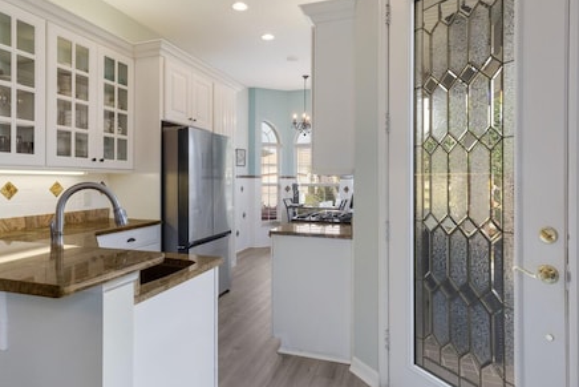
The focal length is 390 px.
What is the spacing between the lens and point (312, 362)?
2.64 metres

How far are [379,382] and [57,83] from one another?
289cm

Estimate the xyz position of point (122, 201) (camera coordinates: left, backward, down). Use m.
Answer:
(1.60, -3.62, 0.07)

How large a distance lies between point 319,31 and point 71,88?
1859 mm

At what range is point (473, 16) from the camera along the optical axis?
172 centimetres

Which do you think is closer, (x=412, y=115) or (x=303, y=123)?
(x=412, y=115)

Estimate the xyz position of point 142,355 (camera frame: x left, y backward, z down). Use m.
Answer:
(0.46, -1.21, 0.51)

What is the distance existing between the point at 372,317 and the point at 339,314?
0.33m

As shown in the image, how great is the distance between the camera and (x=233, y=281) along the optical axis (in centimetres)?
474

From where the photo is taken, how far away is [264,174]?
24.7 ft

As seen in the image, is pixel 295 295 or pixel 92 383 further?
pixel 295 295

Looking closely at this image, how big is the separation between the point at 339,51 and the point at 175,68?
5.80 feet

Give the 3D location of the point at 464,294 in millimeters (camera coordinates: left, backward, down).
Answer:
(-772, -1800, 448)

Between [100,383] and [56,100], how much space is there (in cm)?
233

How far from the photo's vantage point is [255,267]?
17.8 feet

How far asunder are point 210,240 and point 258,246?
10.7ft

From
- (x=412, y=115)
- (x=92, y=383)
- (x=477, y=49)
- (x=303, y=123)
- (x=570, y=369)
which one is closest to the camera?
(x=92, y=383)

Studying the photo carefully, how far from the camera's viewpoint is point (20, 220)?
2.73 metres

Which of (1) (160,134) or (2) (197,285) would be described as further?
(1) (160,134)

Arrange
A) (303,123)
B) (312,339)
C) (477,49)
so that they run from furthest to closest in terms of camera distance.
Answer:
(303,123)
(312,339)
(477,49)

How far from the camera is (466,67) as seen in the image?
1.76 meters

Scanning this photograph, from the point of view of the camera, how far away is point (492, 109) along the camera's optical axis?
1.64m

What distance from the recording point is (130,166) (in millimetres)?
3448
